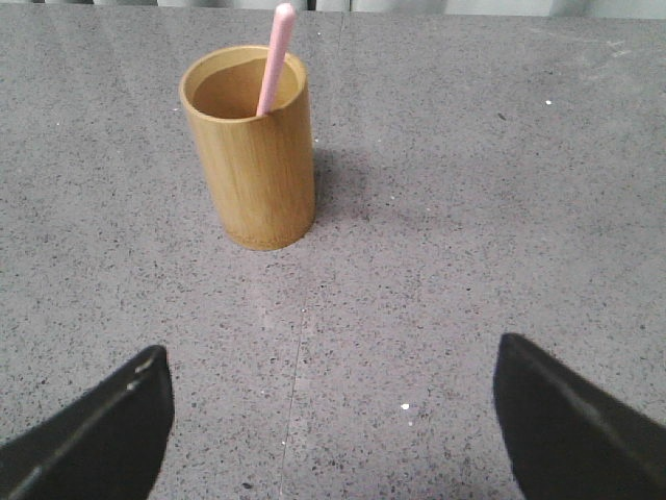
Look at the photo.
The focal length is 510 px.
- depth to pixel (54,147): 48.3 cm.
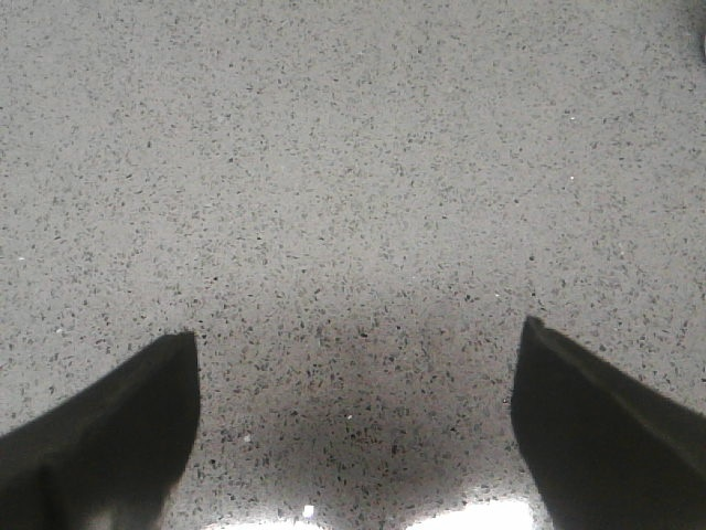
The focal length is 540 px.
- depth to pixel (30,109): 32.4 cm.
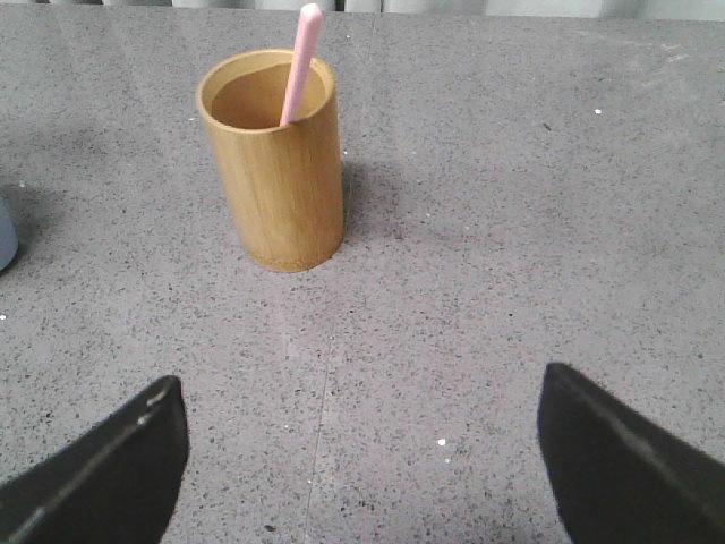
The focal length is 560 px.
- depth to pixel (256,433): 33.0 cm.
